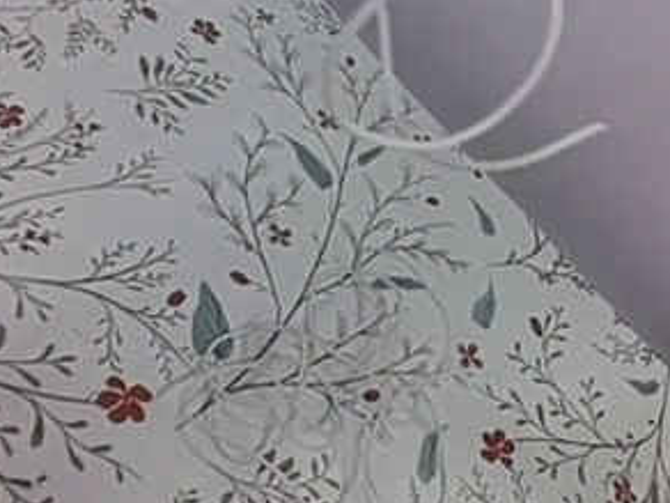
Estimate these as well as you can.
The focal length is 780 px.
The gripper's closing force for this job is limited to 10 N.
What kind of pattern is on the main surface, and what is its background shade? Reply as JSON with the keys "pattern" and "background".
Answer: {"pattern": "floral", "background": "off-white"}
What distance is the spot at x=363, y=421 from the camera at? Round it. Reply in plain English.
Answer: Measured from the camera, the spot at x=363, y=421 is 31 cm away.
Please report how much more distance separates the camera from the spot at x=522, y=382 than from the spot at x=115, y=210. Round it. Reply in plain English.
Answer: The depth of the spot at x=522, y=382 exceeds that of the spot at x=115, y=210 by 6 cm.
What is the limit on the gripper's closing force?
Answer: The closing force is limited to 10 N.
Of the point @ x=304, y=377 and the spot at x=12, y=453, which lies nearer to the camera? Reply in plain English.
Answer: Of the point @ x=304, y=377 and the spot at x=12, y=453, the lower depth value goes to the spot at x=12, y=453.
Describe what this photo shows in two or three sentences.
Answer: A pale surface printed with leafy branches and small red flowers fills most of the view, with a plain purplish-grey area at the upper right. A loose tangle of thin, whitish, see-through strands lies on the print. A thicker white cord curves in a loop near the top.
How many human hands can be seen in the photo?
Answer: There are zero human hands in view.
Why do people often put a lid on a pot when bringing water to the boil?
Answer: A lid traps heat and steam, so the water boils sooner.
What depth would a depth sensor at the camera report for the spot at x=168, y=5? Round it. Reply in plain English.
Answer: The estimated depth of the spot at x=168, y=5 from the camera is 39 cm.
